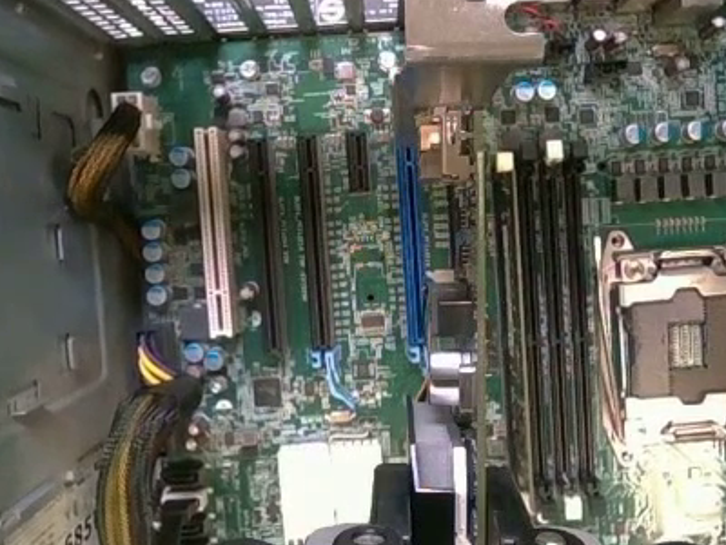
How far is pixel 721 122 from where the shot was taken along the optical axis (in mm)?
293

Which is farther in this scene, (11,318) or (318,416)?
(318,416)

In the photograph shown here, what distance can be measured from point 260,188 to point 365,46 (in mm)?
74

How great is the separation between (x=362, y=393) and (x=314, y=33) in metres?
0.153

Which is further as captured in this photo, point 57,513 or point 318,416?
point 318,416

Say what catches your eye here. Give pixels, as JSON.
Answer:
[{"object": "gpu", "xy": [447, 297]}]

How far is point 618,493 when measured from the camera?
0.309 m

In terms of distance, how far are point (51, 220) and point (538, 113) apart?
19.2 centimetres

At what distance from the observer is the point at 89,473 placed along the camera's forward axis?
0.265 meters

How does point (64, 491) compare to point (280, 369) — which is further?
point (280, 369)

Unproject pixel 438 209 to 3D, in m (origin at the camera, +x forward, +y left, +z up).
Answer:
(0.301, -0.032, 0.026)

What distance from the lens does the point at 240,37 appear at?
299mm

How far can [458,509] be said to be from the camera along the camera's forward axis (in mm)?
135

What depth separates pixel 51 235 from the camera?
0.807 ft

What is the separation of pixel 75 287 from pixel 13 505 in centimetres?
7.9

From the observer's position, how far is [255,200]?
11.91 inches

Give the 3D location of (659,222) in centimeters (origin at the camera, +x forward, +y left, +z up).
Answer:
(30.0, -12.7, 2.1)

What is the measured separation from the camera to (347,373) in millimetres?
308
